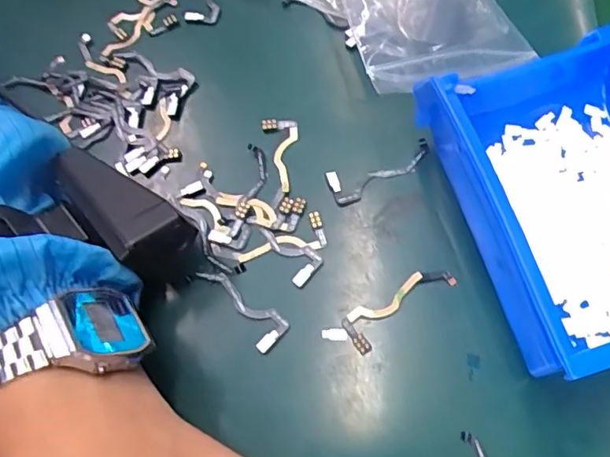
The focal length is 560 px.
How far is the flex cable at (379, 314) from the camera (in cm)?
24.9
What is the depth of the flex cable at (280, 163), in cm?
27.8
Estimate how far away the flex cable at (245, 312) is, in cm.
25.4
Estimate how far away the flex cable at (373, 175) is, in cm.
27.6
